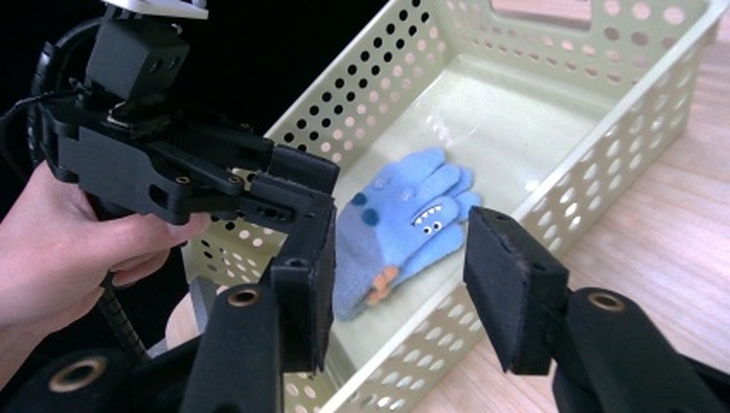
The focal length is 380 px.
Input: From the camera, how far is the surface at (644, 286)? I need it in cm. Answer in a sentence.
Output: Along the camera's viewing axis, the surface at (644, 286) is 18.5cm out.
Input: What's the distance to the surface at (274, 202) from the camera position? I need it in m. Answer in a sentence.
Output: The z-distance from the camera to the surface at (274, 202) is 0.179m.
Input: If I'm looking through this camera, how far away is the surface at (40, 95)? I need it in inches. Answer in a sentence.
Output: In this image, the depth of the surface at (40, 95) is roughly 6.4in.
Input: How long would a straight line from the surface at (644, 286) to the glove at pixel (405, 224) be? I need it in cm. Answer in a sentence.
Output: Going straight from the surface at (644, 286) to the glove at pixel (405, 224) covers 13.5cm.
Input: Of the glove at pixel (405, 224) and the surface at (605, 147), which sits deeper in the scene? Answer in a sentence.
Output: Of the glove at pixel (405, 224) and the surface at (605, 147), the more distant from the viewpoint is the glove at pixel (405, 224).
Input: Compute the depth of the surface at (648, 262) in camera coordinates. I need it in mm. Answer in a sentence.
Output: In this image, the depth of the surface at (648, 262) is roughly 189mm.
